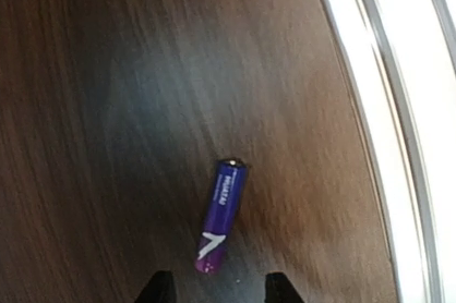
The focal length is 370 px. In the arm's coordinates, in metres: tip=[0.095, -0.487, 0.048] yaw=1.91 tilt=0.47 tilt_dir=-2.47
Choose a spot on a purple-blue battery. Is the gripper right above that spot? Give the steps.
Purple-blue battery: pixel (231, 171)
Spot straight below the gripper: (236, 238)
Offset right in the picture: about -0.001 m
Offset up in the picture: about 0.028 m
Picture right, in the arm's axes = (cos(yaw), sin(yaw)) = (cos(1.91), sin(1.91)) = (-0.333, 0.943)
Picture up, in the arm's axes = (-sin(yaw), cos(yaw)) = (-0.943, -0.333)
Move = offset right * picture right + offset up * picture up = -0.001 * (-0.333, 0.943) + 0.028 * (-0.943, -0.333) = (-0.026, -0.010) m
New position = tip + move = (0.095, -0.487) + (-0.026, -0.010) = (0.069, -0.497) m
Length of the move = sqrt((-0.026)^2 + (-0.010)^2) = 0.028 m
Lined up (within 0.02 m)? 0.028 >= 0.02, so no
